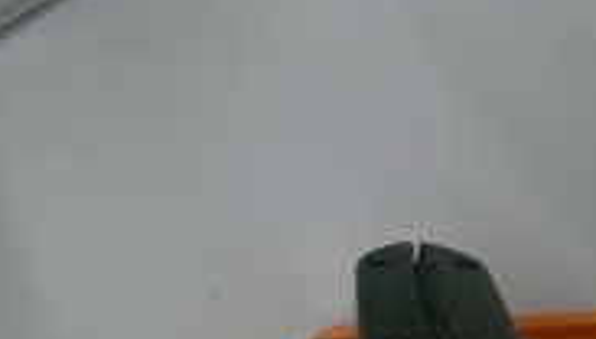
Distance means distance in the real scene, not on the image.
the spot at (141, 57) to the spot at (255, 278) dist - 7.4 centimeters
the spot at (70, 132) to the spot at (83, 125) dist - 0.4 centimeters
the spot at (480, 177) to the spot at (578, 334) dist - 4.3 centimeters
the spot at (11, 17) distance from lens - 21.9 centimeters
